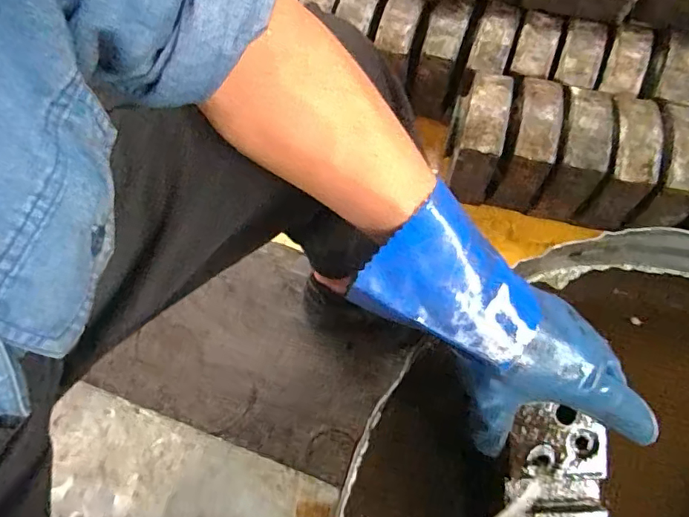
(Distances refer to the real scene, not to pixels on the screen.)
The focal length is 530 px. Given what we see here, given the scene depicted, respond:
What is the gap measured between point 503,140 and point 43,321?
0.73 m

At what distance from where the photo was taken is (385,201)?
33.6 cm

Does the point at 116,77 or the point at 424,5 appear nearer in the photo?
the point at 116,77

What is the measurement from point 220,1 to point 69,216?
0.436 feet

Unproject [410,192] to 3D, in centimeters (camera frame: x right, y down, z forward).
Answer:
(4.2, -4.2, 33.9)

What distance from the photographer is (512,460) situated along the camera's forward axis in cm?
38.9

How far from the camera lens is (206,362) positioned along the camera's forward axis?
33.45 inches

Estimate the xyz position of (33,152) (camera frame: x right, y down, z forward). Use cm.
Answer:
(-13.8, -4.7, 23.2)

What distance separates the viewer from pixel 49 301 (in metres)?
0.25

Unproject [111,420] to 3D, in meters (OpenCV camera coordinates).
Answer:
(-0.356, 0.248, 0.798)

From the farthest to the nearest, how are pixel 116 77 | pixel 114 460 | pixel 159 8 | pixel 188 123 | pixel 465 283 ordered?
pixel 114 460 > pixel 188 123 > pixel 465 283 > pixel 116 77 > pixel 159 8

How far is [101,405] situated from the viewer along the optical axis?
0.81 m

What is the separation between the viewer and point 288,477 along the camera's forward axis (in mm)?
756

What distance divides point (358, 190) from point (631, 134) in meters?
0.66

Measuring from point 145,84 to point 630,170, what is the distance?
0.74m

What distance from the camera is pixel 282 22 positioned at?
0.31 m

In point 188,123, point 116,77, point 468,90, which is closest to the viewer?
point 116,77

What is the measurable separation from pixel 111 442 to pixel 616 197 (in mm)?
867

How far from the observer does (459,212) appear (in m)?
0.35

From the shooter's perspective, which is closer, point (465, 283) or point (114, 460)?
point (465, 283)

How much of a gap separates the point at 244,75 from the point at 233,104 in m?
0.02

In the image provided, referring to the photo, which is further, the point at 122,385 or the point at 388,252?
the point at 122,385

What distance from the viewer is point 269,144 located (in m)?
0.33
